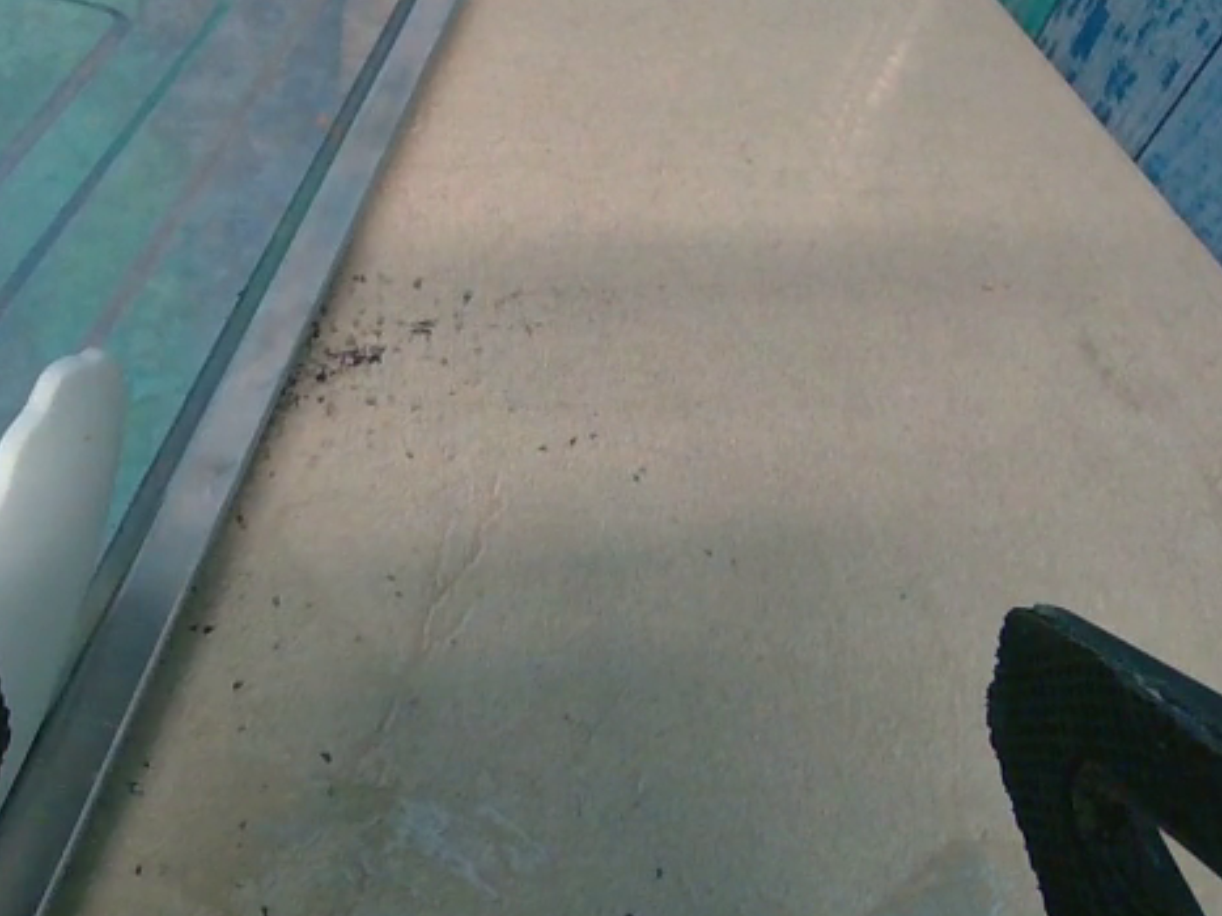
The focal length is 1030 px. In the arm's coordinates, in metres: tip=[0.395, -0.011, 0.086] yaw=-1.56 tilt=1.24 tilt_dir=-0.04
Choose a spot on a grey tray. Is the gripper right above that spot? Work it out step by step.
Grey tray: pixel (17, 87)
Where the gripper would land: (426, 890)
Error right in the picture: about -0.114 m
Error up in the picture: about 0.180 m
Picture right, in the arm's axes = (cos(yaw), sin(yaw)) = (cos(-1.56), sin(-1.56)) = (0.011, -1.000)
Picture up, in the arm's axes = (-sin(yaw), cos(yaw)) = (1.000, 0.011)
Move = error right * picture right + error up * picture up = -0.114 * (0.011, -1.000) + 0.180 * (1.000, 0.011) = (0.179, 0.116) m
Goal = tip + move = (0.395, -0.011) + (0.179, 0.116) = (0.574, 0.105) m
Distance to move = sqrt(0.179^2 + 0.116^2) = 0.213 m
Lined up (within 0.02 m)? 0.213 >= 0.02, so no
